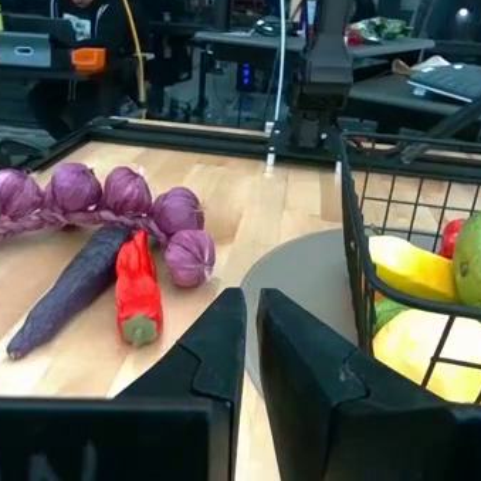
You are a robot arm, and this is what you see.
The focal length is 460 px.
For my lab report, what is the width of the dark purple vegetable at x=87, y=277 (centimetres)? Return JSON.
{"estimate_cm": 3.4}

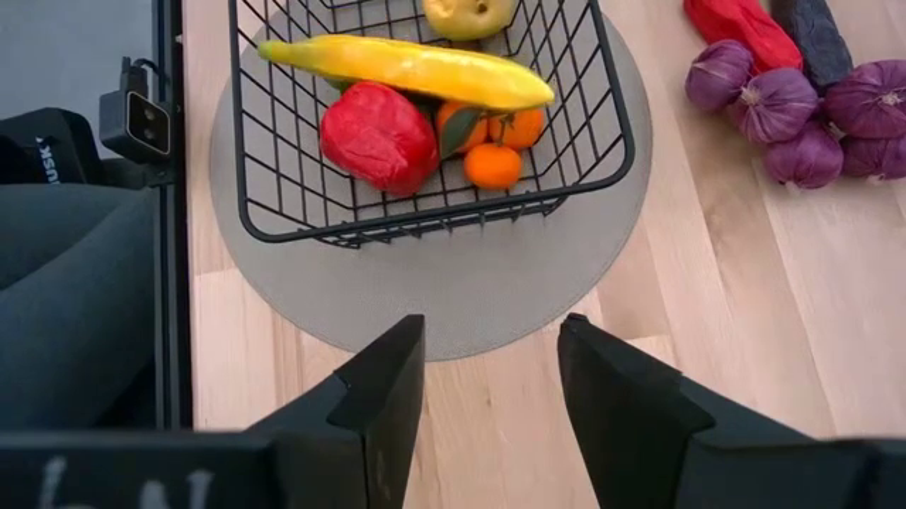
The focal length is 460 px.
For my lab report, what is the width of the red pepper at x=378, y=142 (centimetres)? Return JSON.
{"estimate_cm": 8.3}

